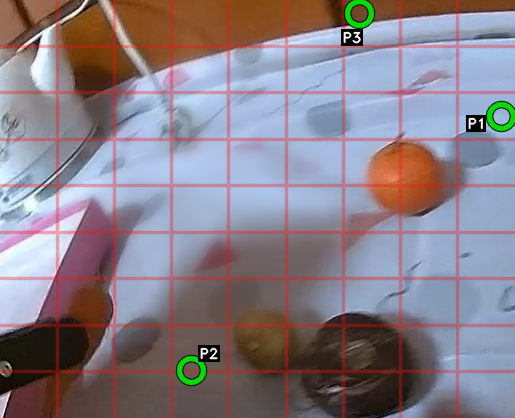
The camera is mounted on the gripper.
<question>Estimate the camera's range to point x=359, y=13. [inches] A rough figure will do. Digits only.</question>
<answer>16</answer>
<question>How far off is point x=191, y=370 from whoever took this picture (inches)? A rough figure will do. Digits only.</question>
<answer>8</answer>
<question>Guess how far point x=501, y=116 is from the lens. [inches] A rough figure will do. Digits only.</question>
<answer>11</answer>
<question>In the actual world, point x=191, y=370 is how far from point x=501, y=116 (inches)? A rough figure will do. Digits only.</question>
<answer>9</answer>
